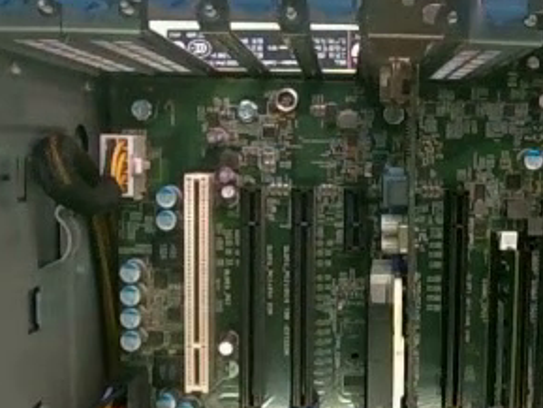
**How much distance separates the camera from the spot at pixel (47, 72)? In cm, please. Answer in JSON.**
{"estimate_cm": 25.8}

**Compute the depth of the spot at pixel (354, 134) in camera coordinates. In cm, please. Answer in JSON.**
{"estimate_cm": 29.7}

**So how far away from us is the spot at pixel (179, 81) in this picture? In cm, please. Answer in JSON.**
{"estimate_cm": 30.2}

